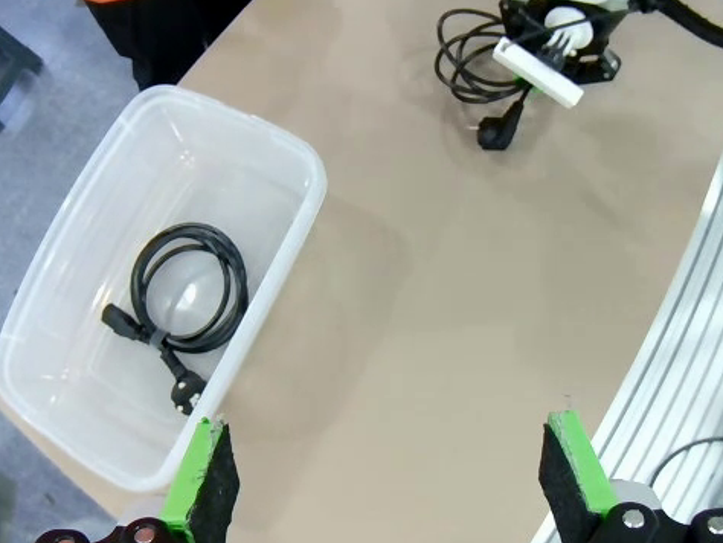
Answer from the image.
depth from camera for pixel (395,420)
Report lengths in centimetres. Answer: 52.2 cm.
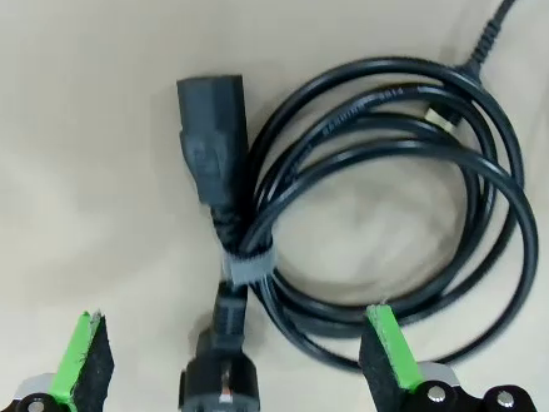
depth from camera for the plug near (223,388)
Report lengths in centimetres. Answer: 17.3 cm.
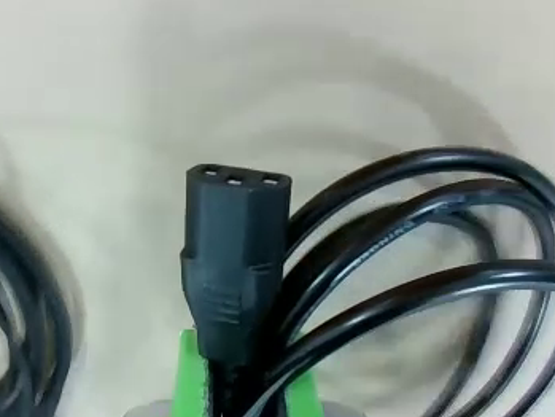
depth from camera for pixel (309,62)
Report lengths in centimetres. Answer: 16.1 cm.
